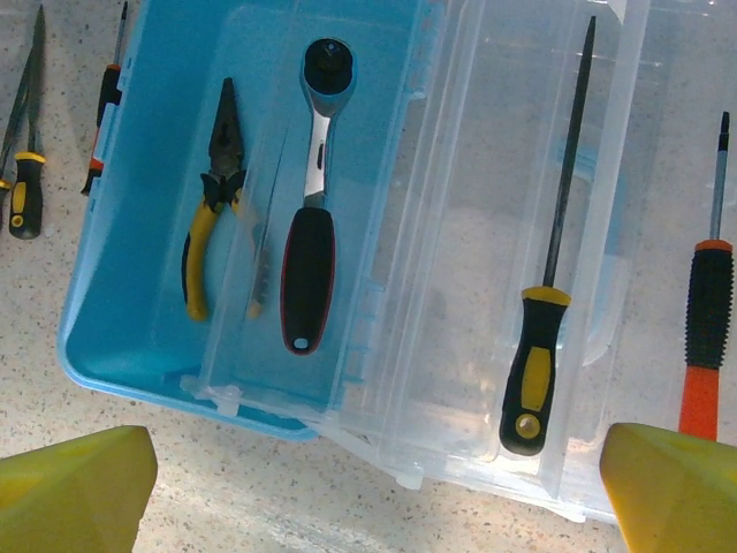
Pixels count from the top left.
[request] To widen the gap between the yellow-and-black screwdriver @ column 532, row 357 and the black-handled ratchet @ column 311, row 254 by nudging only the black-handled ratchet @ column 311, row 254, which side of the black-handled ratchet @ column 311, row 254 do you touch, right or left, in the camera's view?
[reply] right
[request] If the image is revealed gradually from the bottom up, which of the black-handled ratchet @ column 311, row 254 or the yellow-and-black screwdriver @ column 532, row 357 appears first?
[reply] the yellow-and-black screwdriver
[request] Reading the picture as a north-up map, is the lid @ column 461, row 230 further north than the yellow-and-black screwdriver @ column 532, row 357?
[reply] yes
[request] If the aim is to nudge the black-handled ratchet @ column 311, row 254 so it ends up nearer the orange-handled screwdriver @ column 703, row 346, should the gripper contact the black-handled ratchet @ column 311, row 254 on its right or left side from the camera's perspective?
[reply] left
[request] Suppose you skip the orange-handled screwdriver @ column 703, row 346 except when it is farther from the camera than the lid @ column 461, row 230. Do you skip the orange-handled screwdriver @ column 703, row 346?
[reply] yes
[request] To slide the lid @ column 461, row 230 toward the orange-handled screwdriver @ column 703, row 346, which way do I push it, right or left, from the camera's view?
[reply] right
